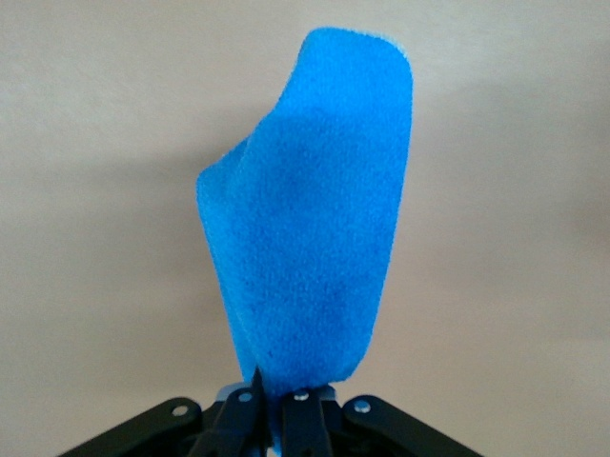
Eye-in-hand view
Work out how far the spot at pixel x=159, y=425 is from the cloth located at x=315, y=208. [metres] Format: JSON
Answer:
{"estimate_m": 0.076}
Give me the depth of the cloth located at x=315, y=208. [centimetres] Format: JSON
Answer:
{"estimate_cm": 11.6}
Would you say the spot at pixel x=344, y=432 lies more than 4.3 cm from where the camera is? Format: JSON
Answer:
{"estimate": true}
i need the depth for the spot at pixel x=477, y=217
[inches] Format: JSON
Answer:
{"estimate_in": 15.7}
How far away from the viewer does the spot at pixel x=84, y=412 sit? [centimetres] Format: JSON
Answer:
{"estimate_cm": 51.3}
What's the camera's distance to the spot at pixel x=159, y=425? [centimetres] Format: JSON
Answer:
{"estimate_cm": 10.1}
